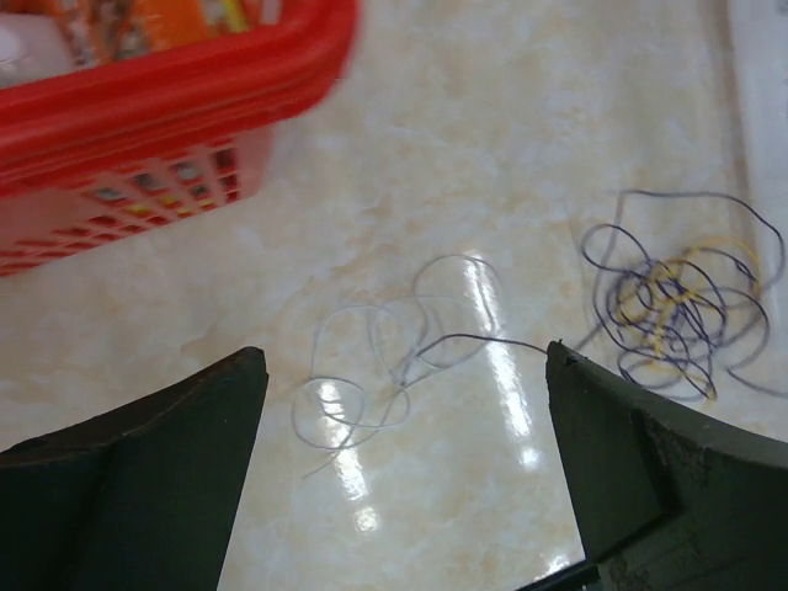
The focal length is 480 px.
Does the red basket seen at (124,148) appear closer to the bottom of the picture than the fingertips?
No
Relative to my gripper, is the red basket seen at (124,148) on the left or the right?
Left
